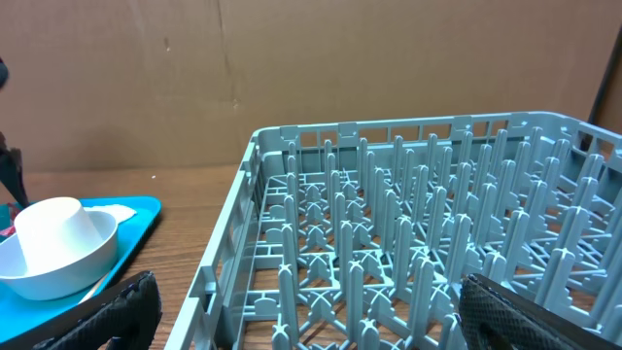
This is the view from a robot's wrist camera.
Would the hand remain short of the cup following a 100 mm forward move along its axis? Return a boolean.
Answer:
True
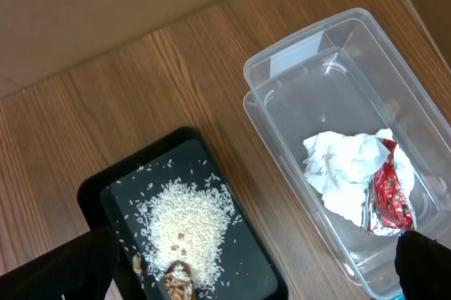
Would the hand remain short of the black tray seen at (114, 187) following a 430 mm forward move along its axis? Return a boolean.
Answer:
False
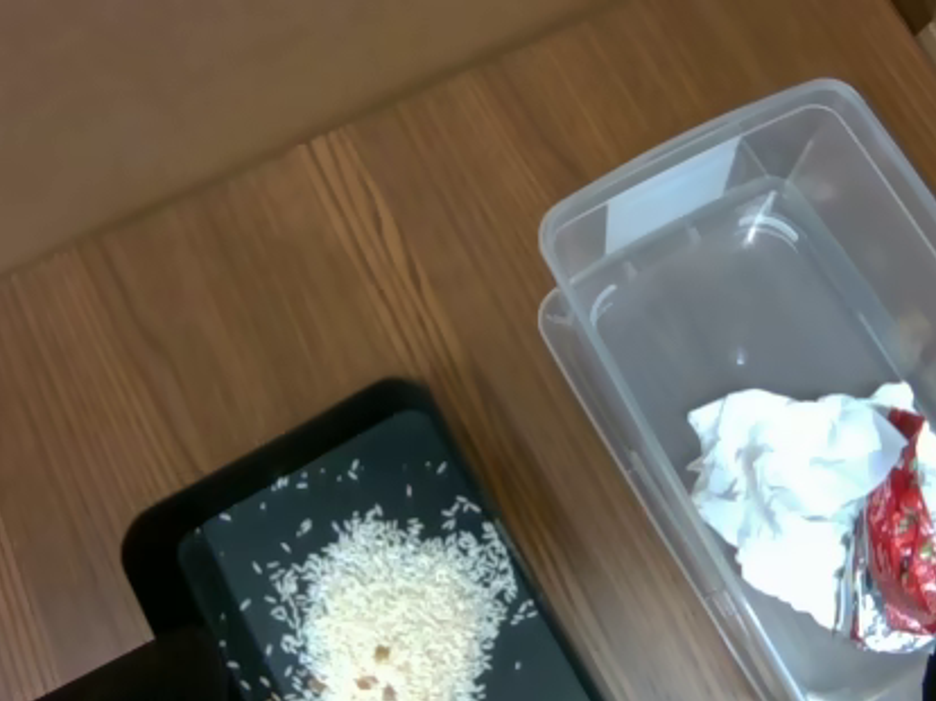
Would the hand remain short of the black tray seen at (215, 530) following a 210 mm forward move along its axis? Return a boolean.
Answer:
True
